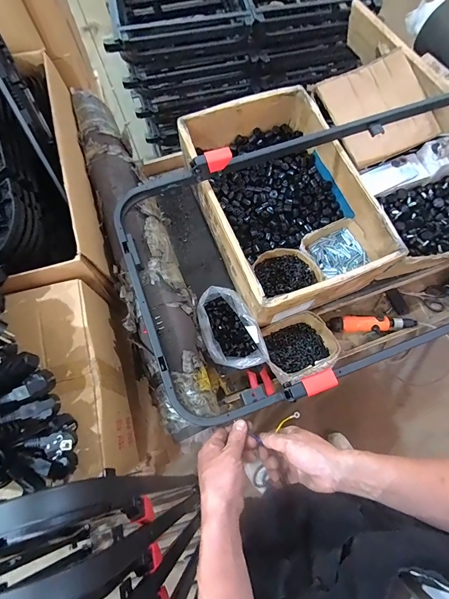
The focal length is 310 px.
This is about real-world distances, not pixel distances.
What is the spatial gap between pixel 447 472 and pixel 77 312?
0.577 m

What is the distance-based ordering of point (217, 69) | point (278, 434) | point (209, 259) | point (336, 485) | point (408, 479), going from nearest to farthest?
point (408, 479), point (336, 485), point (278, 434), point (209, 259), point (217, 69)

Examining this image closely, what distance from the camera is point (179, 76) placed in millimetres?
1313

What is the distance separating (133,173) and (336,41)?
1.414 m

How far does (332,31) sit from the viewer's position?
4.785ft

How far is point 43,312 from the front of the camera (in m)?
0.531

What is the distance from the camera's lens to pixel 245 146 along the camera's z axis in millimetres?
865

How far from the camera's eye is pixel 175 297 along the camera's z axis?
621 mm

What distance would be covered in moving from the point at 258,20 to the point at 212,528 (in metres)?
1.522

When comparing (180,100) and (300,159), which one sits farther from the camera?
(180,100)

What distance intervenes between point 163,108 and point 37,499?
1507 mm

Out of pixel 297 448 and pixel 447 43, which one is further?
pixel 447 43

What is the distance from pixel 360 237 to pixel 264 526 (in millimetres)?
688

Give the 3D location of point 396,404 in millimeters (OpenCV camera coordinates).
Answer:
(757, 462, 1371)

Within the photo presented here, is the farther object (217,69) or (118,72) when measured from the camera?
(118,72)

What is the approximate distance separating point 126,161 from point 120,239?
0.771ft

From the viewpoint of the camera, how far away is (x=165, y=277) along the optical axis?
2.050ft

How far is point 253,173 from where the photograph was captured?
2.847 feet

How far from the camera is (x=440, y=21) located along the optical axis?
3.081 ft

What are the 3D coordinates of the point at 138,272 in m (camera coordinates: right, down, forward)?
(-0.164, -0.051, 0.598)

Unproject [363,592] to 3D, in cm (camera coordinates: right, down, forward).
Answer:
(12.5, 26.2, 27.8)

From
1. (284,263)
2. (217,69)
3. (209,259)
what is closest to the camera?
(284,263)

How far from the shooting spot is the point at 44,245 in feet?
1.990
